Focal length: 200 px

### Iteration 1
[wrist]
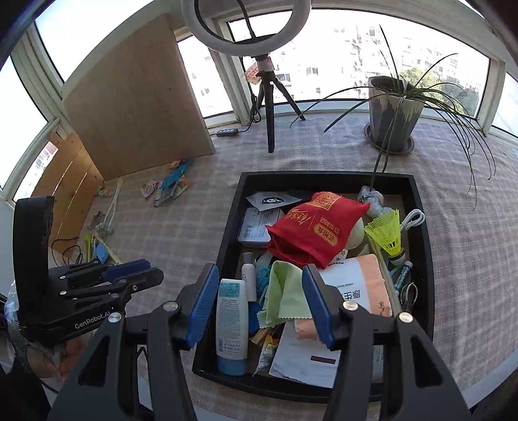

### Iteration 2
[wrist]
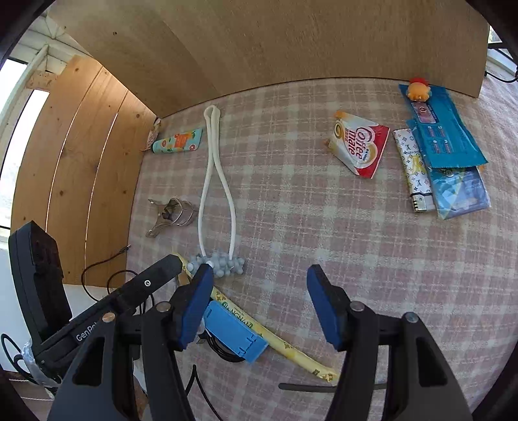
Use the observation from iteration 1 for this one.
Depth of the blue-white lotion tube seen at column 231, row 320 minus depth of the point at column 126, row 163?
-13.0 inches
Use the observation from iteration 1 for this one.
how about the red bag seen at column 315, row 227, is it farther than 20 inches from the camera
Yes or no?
no
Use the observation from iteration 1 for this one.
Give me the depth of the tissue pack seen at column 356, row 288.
7.3 inches
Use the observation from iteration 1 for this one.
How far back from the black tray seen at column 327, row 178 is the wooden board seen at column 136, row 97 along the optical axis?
2.4 inches
